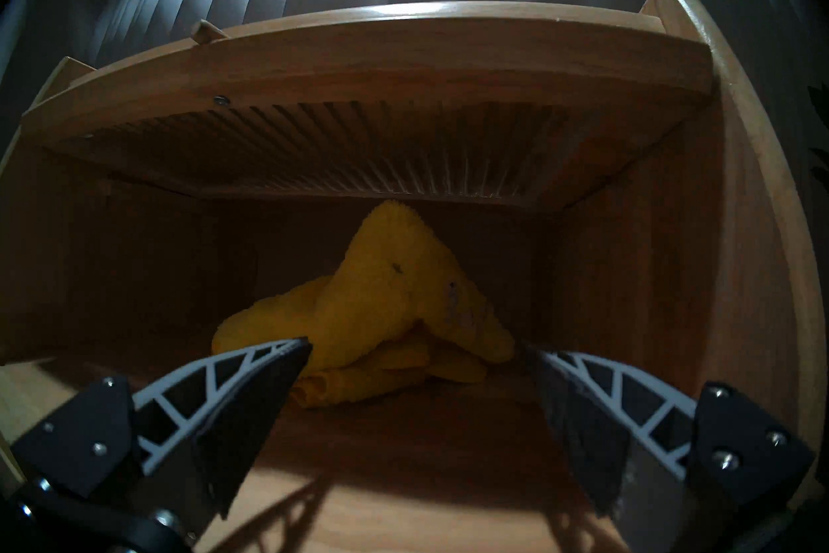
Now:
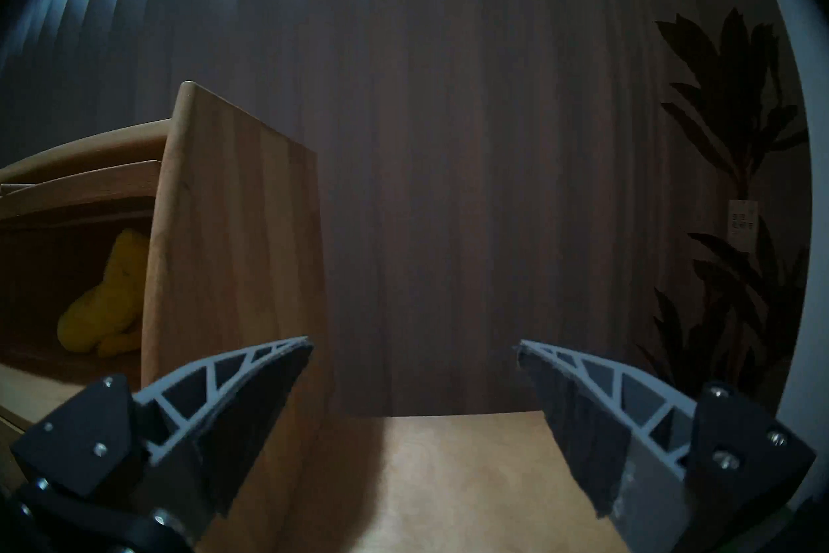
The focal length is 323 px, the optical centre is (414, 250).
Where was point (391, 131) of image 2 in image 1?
hidden
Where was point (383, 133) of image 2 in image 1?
hidden
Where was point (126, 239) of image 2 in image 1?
[395, 214]
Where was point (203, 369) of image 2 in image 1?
on the gripper
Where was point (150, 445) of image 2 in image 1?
on the gripper
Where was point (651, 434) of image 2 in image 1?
on the gripper
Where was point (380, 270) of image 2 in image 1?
hidden
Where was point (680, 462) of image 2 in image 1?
on the gripper
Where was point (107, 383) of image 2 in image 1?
on the gripper
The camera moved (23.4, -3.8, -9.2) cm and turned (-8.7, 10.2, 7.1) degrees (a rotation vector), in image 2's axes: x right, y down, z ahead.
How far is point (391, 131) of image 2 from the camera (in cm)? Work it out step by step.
Same point in image 1: hidden, so can't triangulate
Depth ≈ 95.8 cm
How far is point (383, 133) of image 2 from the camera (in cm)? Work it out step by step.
Same point in image 1: hidden, so can't triangulate
Depth ≈ 96.0 cm
